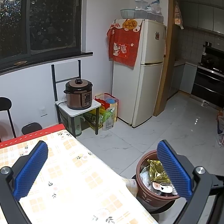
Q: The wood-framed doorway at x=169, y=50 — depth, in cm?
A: 157
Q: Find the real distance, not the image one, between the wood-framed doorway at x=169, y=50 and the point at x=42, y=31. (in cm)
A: 157
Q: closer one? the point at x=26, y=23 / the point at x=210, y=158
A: point at x=26, y=23
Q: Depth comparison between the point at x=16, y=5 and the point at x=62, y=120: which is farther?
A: point at x=62, y=120
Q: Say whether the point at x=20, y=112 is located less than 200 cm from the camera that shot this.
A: yes
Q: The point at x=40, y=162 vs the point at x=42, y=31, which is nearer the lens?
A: point at x=40, y=162
